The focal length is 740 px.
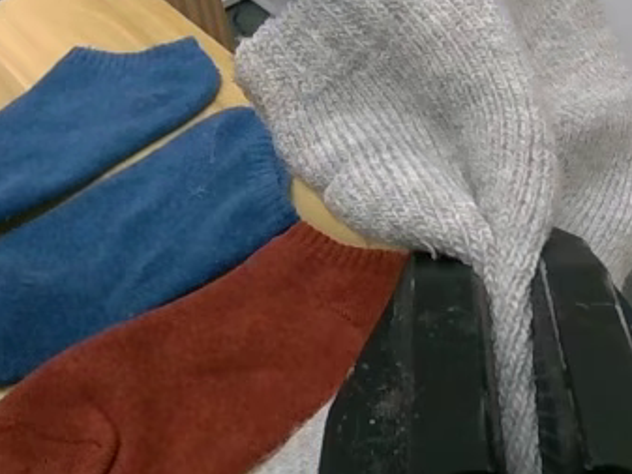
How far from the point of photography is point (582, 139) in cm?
10.2

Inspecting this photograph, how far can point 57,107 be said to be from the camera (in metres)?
0.439

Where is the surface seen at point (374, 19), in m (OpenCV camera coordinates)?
(0.008, -0.029, 0.095)

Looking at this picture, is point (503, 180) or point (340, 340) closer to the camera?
point (503, 180)

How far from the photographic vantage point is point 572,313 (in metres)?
0.068

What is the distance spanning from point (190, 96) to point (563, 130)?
1.177 ft

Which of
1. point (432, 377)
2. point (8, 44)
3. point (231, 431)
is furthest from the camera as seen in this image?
point (8, 44)

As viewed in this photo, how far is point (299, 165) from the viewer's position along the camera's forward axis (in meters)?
0.100

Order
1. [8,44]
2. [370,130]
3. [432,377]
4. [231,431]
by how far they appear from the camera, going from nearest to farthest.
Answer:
[432,377] < [370,130] < [231,431] < [8,44]

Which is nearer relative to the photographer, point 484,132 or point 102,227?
point 484,132

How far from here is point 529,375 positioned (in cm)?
7.2

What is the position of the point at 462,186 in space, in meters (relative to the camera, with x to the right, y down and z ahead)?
(0.018, -0.006, 0.088)

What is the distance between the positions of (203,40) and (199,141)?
9.8 cm

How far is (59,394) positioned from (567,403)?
27.4 centimetres

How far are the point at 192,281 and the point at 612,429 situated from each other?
0.990 feet

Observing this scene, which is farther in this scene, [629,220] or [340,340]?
[340,340]

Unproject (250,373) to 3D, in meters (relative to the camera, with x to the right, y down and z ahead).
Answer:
(-0.026, 0.056, 0.316)

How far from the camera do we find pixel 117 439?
11.66 inches

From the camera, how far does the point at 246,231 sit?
1.192ft

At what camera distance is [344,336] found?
1.053ft

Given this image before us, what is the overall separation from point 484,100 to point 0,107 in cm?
42.2

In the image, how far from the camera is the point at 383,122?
95 millimetres

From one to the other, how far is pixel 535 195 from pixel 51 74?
1.411 feet
